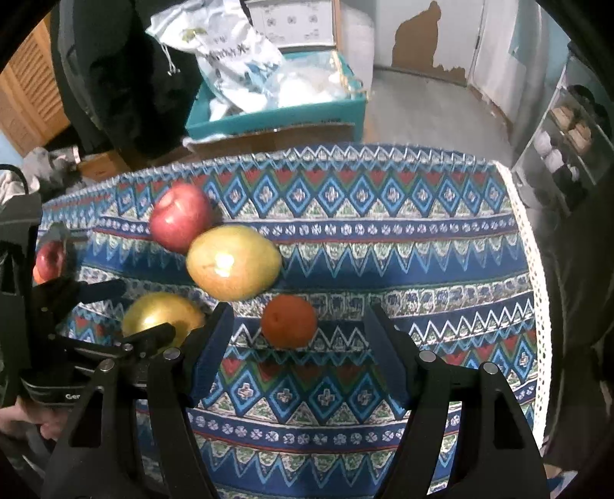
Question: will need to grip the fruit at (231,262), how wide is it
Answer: 2.9 inches

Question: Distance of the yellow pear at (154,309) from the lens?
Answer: 6.5 inches

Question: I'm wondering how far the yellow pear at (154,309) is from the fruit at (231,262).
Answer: 3.1 inches

